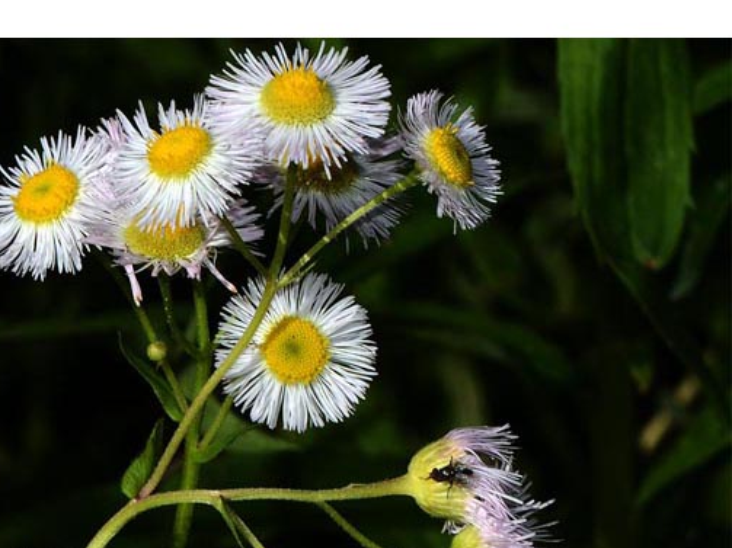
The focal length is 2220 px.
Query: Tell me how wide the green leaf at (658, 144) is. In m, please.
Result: 0.010 metres.
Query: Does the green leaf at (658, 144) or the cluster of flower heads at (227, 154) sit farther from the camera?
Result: The green leaf.
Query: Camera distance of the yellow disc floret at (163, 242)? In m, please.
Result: 0.247 metres.
